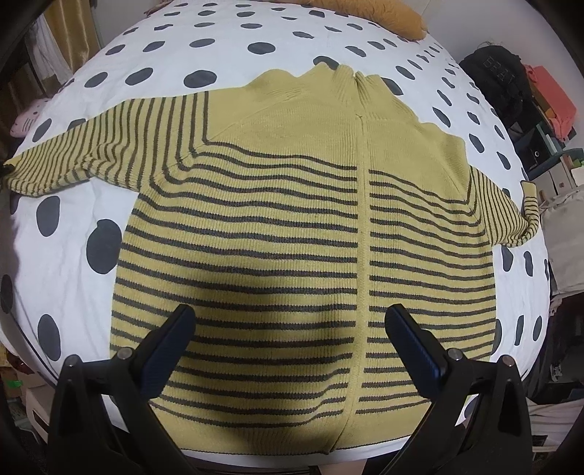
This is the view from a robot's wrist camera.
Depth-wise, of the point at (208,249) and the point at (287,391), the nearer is the point at (287,391).
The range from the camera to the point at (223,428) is 152 mm.
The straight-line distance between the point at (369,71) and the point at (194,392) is 619 mm.
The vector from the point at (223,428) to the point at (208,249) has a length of 182 mm.
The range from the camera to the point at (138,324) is 174 mm.
